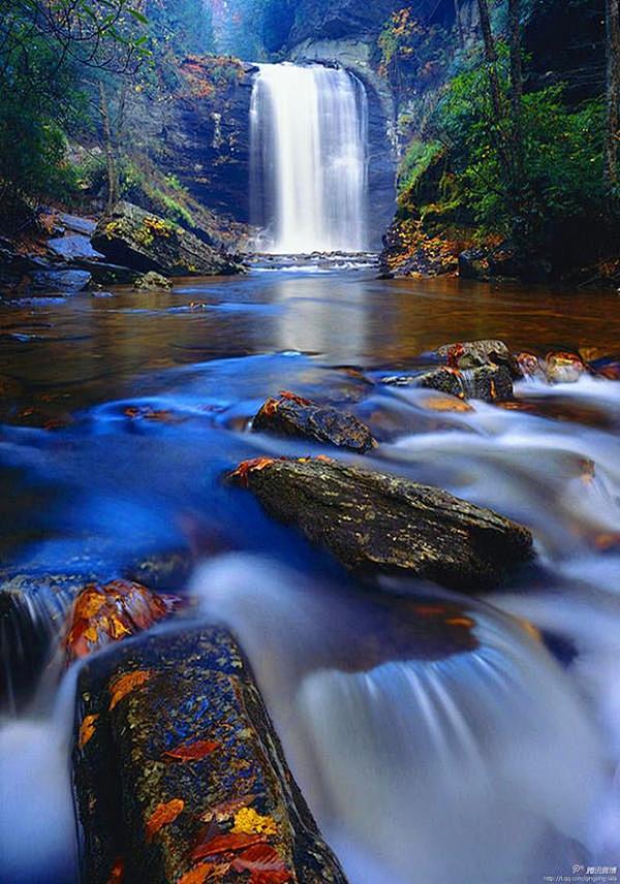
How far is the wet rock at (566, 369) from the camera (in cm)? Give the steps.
Endpoints: (545, 366), (586, 366)
Real size ≈ 36.5 cm
Size in pixels = 586 - 545 = 41 px
Focal length ≈ 540 px
Distance from the camera = focal length · real size / size in pixels = 540 · 36.5 / 41 = 480.7 cm
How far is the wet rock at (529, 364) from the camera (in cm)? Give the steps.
Endpoints: (516, 354), (546, 379)
Real size ≈ 35.7 cm
Size in pixels = √((546 - 516)² + (379 - 354)²) = 39 px
Distance from the camera = focal length · real size / size in pixels = 540 · 35.7 / 39 = 494.3 cm
